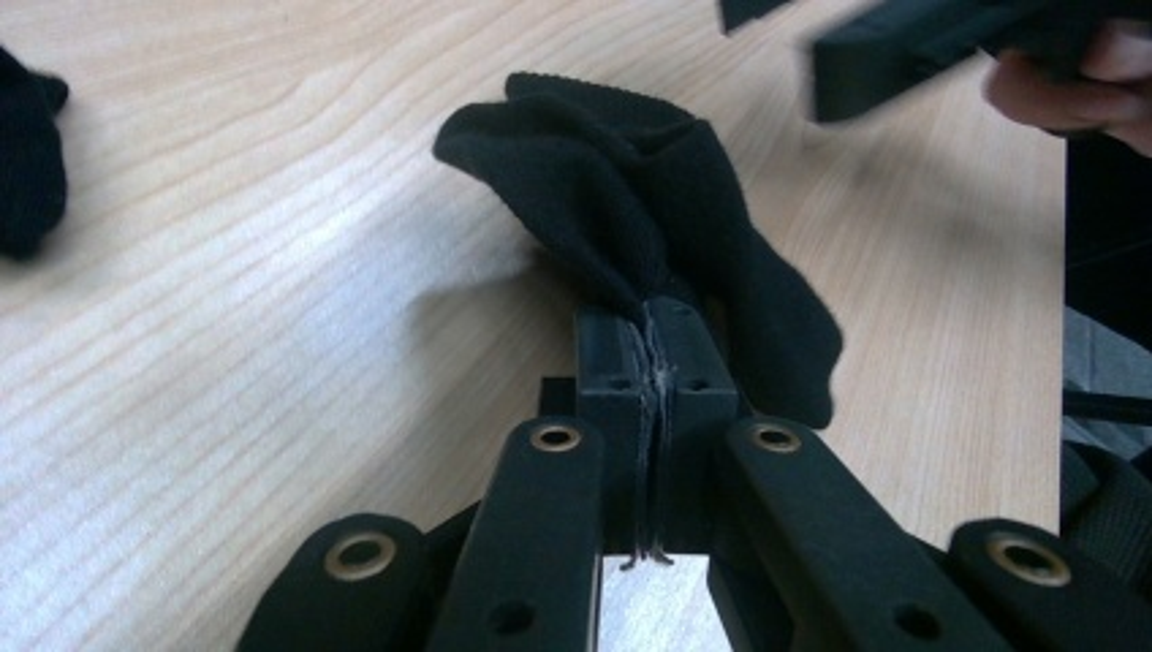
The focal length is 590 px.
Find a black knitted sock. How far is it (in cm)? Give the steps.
Position in the image: (607, 167)
Edge pixels: (610, 304), (730, 163)
Span in the image = sqrt((730 - 610)^2 + (304 - 163)^2) = 185 px
Real span: about 3.8 cm
Distance = focal length * real span / span in the image = 590 * 3.8 / 185 = 12.1 cm
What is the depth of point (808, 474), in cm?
6.7
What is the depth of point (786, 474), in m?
0.067
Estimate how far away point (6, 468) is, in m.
0.099
